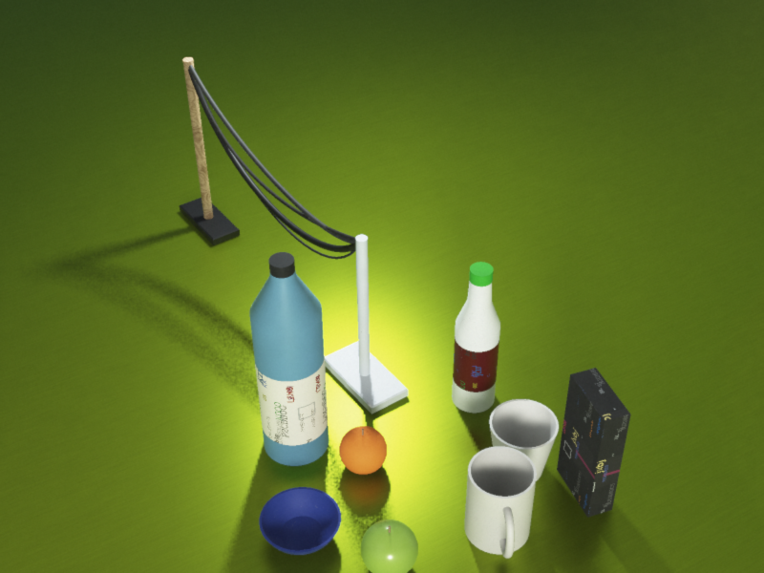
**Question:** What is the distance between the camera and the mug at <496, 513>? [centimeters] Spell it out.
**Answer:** One hundred twenty-seven centimetres.

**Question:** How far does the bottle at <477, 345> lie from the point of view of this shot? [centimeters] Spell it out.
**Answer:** One hundred forty-three centimetres.

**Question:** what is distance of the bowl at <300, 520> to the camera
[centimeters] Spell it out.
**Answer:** One hundred thirty-six centimetres.

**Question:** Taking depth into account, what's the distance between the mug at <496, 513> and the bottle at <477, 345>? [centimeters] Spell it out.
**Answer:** Twenty-four centimetres.

